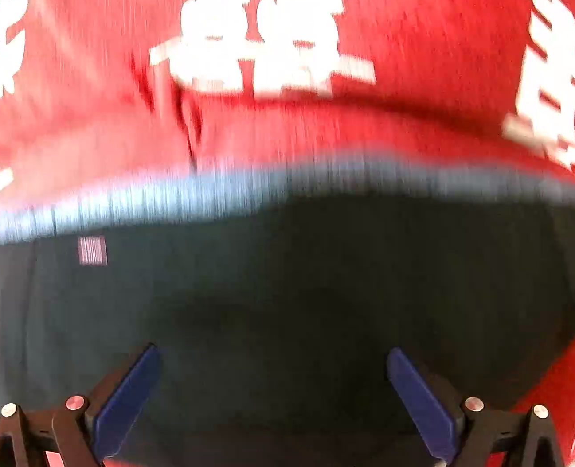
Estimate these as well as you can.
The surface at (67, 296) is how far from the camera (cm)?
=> 13.8 centimeters
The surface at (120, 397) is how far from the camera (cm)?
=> 6.4 centimeters
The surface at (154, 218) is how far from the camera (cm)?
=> 15.8 centimeters
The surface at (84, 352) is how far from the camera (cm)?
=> 12.8 centimeters
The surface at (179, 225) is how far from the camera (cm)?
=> 15.8 centimeters
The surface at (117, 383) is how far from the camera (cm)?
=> 6.8 centimeters
